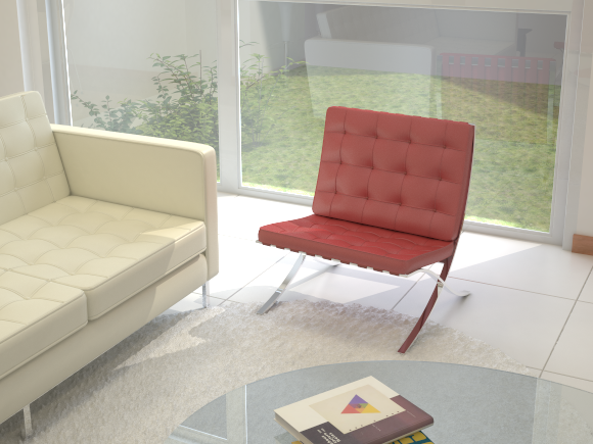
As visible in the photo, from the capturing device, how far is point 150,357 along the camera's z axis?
140 inches

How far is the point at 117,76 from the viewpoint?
567 centimetres

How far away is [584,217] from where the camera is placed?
457 cm

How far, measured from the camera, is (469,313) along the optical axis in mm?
3970

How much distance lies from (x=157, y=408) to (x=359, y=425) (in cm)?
112

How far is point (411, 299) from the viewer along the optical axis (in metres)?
4.11

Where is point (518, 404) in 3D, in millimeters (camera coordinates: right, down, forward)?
(603, 495, 2517)

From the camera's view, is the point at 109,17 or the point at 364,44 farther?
the point at 109,17

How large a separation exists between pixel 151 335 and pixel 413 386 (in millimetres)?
1477

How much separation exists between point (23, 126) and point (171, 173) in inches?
27.4

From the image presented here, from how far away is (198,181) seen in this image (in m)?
3.75

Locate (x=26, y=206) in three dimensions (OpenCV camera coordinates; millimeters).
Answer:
(-1158, -66, 3841)

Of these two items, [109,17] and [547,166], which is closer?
[547,166]

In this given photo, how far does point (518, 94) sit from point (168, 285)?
211 centimetres

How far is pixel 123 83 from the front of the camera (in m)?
5.67

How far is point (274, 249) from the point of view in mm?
4673

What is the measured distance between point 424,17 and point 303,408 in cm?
283

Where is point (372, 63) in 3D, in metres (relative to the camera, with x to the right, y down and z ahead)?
(0.41, -0.86, 4.88)

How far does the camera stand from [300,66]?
5076 millimetres

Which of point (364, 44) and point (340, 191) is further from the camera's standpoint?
point (364, 44)

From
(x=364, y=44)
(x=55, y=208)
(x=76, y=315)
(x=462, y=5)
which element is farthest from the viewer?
(x=364, y=44)

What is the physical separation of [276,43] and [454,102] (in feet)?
3.53

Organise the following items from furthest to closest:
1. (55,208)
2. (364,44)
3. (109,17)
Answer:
(109,17), (364,44), (55,208)
